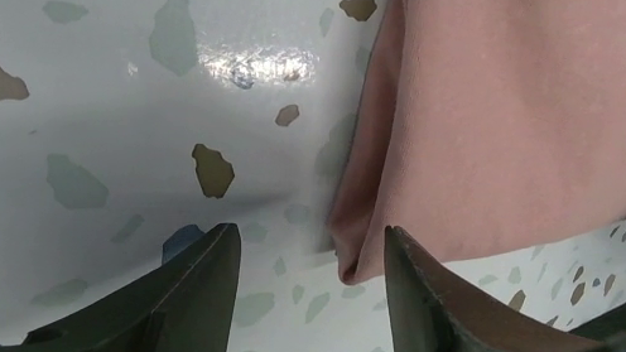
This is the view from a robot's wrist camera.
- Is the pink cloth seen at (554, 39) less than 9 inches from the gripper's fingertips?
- yes
